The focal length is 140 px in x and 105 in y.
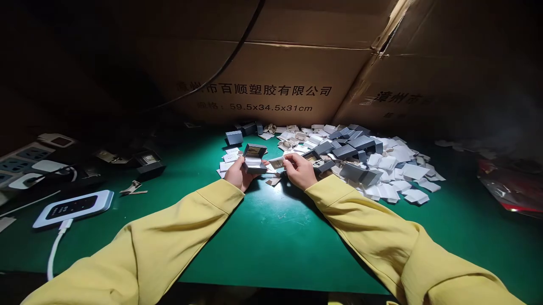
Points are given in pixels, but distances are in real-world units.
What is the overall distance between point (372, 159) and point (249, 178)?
1.094 feet

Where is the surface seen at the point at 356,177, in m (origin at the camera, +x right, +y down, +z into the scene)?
(0.205, 0.078, 0.327)

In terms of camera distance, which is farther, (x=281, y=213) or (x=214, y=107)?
(x=214, y=107)

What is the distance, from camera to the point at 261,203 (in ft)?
1.014

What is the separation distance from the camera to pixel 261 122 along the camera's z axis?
0.515 m

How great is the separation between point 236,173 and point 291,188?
0.510ft

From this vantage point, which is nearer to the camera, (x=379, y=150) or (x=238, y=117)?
(x=379, y=150)

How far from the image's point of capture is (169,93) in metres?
0.409

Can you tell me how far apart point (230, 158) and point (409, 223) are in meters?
0.413

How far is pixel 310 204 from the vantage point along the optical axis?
1.028 feet

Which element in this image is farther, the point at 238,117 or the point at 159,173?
the point at 238,117

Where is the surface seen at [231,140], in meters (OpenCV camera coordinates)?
(-0.121, -0.052, 0.418)

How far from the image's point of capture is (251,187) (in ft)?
1.123

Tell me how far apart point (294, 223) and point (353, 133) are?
36.6cm

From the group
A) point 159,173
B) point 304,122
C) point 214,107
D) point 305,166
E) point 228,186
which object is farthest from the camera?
point 304,122

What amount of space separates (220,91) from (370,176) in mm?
506

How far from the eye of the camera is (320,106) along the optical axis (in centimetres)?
47.2

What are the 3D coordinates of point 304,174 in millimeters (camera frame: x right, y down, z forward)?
(71, 60, 292)

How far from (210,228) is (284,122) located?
0.473m

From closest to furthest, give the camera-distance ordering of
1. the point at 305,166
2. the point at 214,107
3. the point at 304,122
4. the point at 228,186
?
the point at 228,186 → the point at 305,166 → the point at 214,107 → the point at 304,122

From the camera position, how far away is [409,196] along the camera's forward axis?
0.327 m

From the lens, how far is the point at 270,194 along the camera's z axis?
13.06 inches

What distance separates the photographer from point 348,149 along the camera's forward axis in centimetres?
37.6
